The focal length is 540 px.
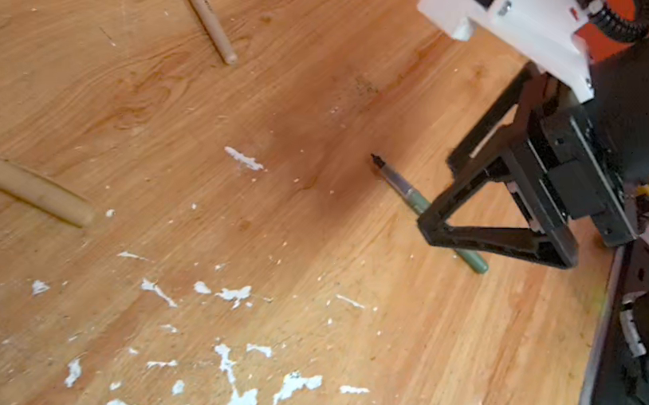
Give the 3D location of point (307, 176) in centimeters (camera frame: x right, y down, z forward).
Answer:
(-1.0, -1.9, 39.3)

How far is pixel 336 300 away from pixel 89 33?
237 millimetres

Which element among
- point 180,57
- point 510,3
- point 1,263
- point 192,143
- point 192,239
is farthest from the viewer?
point 180,57

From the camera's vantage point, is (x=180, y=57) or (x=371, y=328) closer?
(x=371, y=328)

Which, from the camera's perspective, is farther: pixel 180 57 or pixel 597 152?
pixel 180 57

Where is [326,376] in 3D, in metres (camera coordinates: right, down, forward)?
(0.003, 0.095, 0.330)

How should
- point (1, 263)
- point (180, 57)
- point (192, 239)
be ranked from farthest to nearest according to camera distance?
point (180, 57), point (192, 239), point (1, 263)

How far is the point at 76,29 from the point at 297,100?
15.9cm

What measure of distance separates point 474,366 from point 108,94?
0.982 ft

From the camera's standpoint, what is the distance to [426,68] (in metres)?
0.512

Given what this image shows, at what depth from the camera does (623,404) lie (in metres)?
0.409

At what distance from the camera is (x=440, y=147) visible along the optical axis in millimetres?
467

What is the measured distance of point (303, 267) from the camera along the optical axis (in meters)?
0.357

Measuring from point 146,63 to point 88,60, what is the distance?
0.118 feet

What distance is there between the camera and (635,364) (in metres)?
0.433

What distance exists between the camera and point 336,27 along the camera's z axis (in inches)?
19.10

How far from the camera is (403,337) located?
36.4cm

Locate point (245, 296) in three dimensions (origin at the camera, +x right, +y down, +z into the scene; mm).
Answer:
(-45, 51, 333)

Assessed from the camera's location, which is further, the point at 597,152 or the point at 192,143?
the point at 192,143

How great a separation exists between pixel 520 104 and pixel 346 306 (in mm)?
168

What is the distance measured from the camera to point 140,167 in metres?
0.344

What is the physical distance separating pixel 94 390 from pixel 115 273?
56 millimetres

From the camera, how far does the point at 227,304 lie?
327 mm
